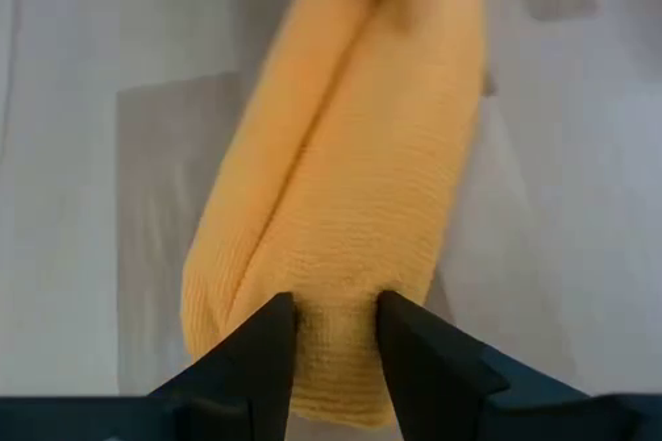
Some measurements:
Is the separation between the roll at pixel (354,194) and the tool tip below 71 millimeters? yes
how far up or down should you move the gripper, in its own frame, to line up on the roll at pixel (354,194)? 27 millimeters up
